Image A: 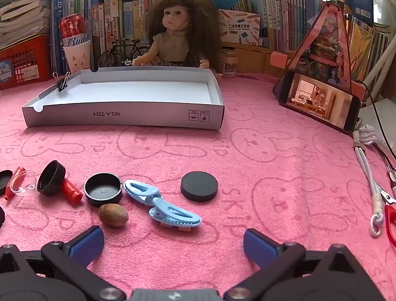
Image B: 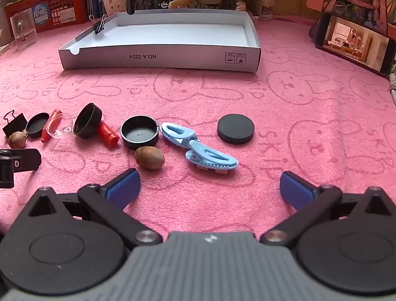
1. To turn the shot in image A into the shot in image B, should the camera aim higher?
no
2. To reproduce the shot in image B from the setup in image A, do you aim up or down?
down
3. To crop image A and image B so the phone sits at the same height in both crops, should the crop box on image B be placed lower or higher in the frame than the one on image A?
higher
